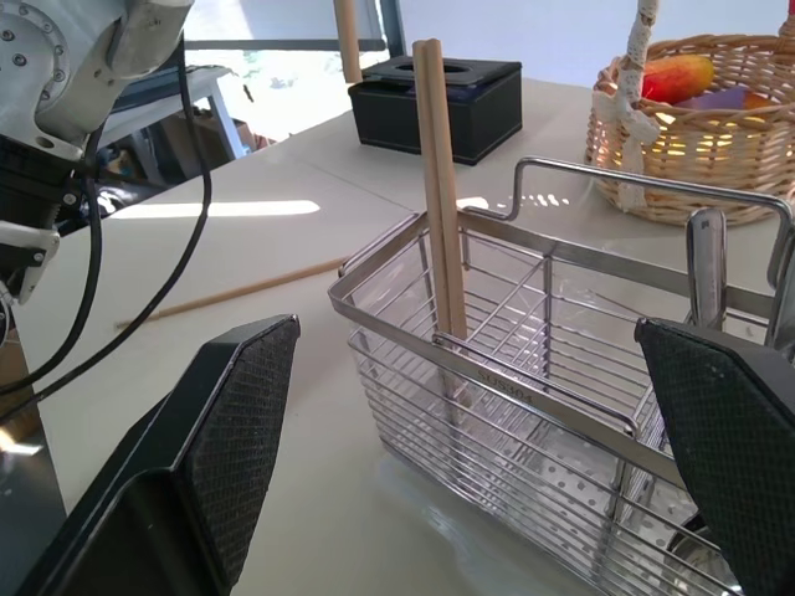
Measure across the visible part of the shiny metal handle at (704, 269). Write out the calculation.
Physical size ≈ 1.4 cm
Edges: (687, 269), (726, 269)
Size in pixels = 726 - 687 = 39 px
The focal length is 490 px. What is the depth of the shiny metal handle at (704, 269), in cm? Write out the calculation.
Depth = focal length × physical size / size in pixels = 490 × 1.4 / 39 = 17.6 cm
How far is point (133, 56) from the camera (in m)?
0.24
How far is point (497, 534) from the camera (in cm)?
26.3
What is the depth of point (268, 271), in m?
0.49
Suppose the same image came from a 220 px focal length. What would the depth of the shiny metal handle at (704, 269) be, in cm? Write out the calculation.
Depth = focal length × physical size / size in pixels = 220 × 1.4 / 39 = 7.9 cm
